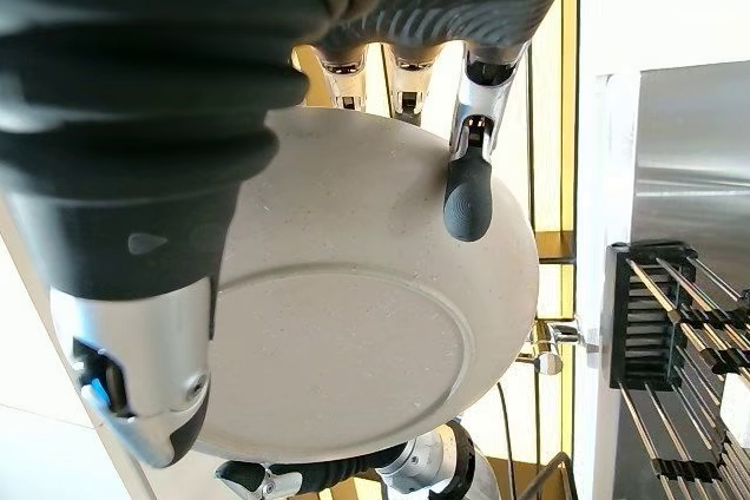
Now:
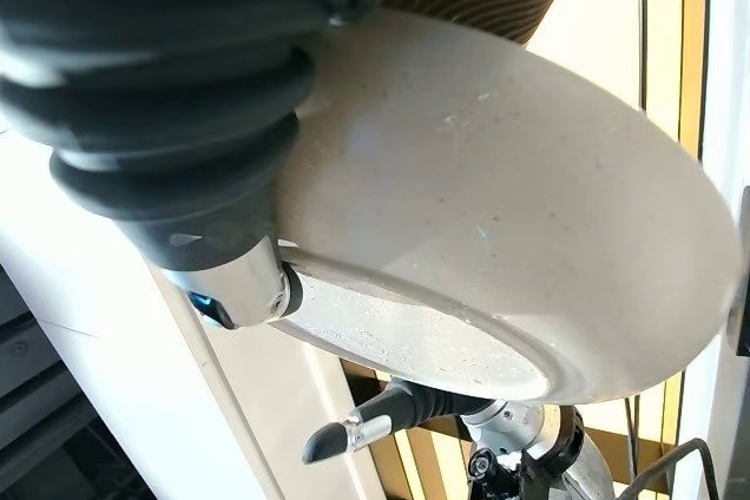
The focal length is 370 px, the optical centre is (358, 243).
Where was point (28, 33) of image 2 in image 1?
on the gripper
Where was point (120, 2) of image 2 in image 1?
on the gripper
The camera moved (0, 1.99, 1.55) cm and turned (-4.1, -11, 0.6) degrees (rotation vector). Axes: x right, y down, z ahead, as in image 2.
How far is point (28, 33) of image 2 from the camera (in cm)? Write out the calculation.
In image 1: it moves with the camera, so can't triangulate
Depth ≈ 4.7 cm
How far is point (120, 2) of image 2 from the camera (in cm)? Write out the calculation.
In image 1: it moves with the camera, so can't triangulate
Depth ≈ 4.7 cm
